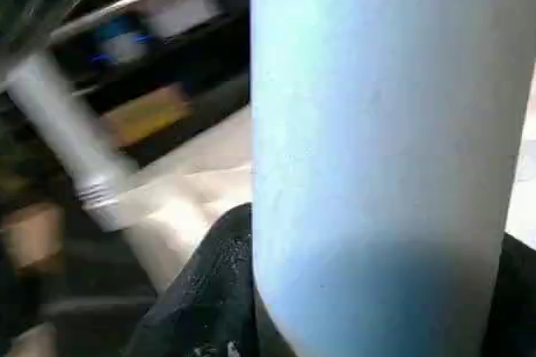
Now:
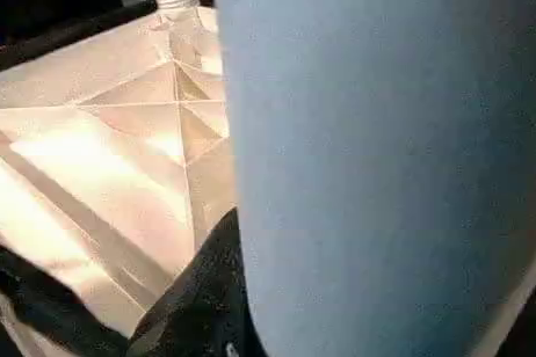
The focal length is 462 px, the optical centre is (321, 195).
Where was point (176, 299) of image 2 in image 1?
on the gripper
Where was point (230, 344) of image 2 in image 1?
on the gripper
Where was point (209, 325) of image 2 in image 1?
on the gripper
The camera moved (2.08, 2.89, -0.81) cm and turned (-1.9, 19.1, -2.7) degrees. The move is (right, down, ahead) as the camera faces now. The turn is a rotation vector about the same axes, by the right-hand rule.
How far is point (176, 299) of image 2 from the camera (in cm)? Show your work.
In image 1: it moves with the camera, so can't triangulate
Estimated depth ≈ 7.2 cm
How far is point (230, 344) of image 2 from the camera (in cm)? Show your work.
In image 1: it moves with the camera, so can't triangulate
Estimated depth ≈ 6.8 cm
